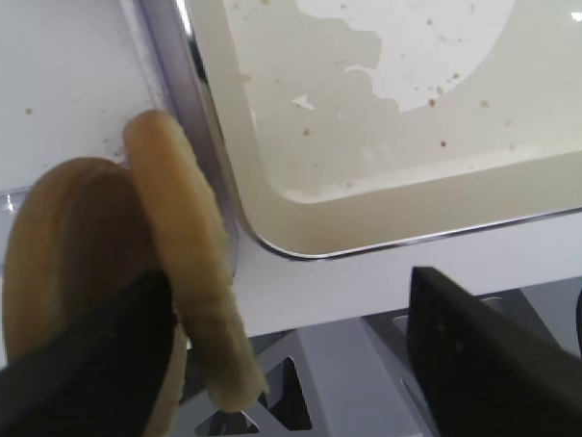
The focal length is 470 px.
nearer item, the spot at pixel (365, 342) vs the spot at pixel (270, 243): the spot at pixel (270, 243)
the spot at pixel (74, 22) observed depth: 14.7 centimetres
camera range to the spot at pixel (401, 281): 10.8 centimetres
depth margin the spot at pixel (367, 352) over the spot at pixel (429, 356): 36.2 centimetres
